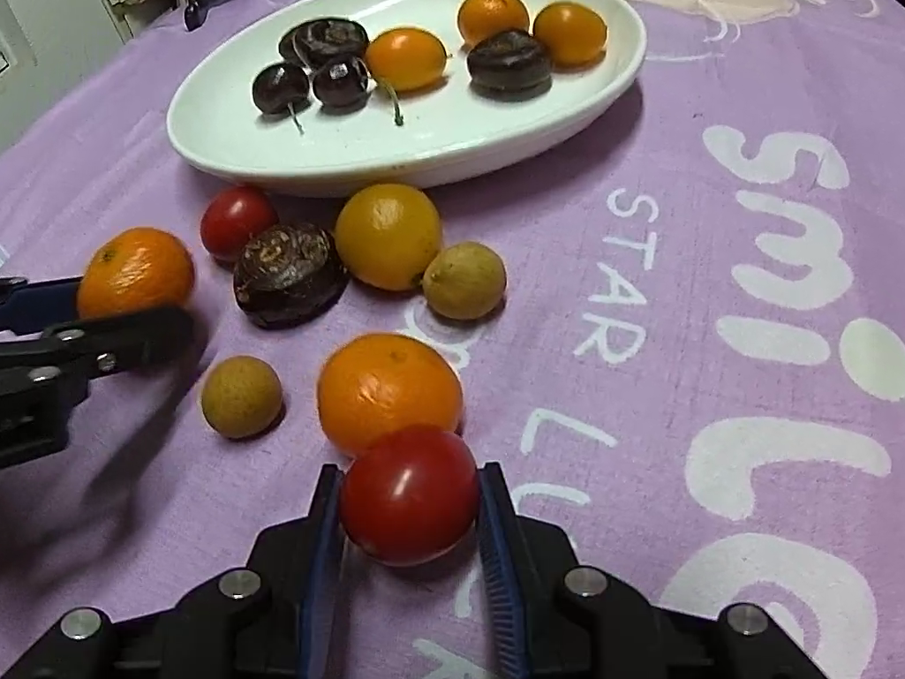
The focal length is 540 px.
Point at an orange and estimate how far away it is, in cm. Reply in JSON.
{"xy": [385, 382], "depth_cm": 13.1}
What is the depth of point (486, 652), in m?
0.111
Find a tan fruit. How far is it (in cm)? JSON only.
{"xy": [463, 282], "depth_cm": 16.0}
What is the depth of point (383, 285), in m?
0.176
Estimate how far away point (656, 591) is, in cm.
11.2
